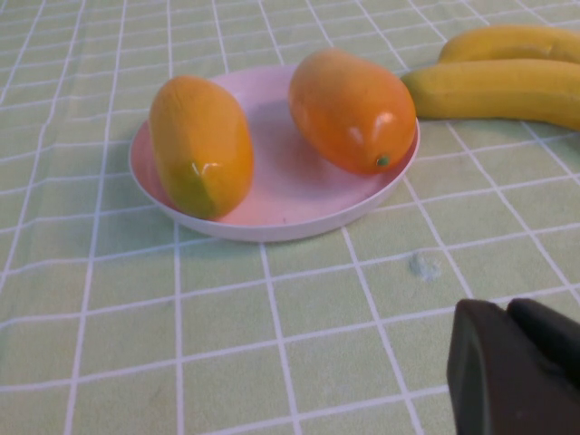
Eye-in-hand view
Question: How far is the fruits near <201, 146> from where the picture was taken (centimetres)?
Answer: 29.3 centimetres

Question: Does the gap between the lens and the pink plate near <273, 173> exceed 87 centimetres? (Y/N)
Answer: N

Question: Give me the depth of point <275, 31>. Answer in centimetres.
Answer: 55.6 centimetres

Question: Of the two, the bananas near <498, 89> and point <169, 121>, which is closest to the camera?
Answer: point <169, 121>

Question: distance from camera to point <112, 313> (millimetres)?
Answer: 297 millimetres

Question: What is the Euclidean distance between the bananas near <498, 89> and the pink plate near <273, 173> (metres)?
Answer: 0.165 metres

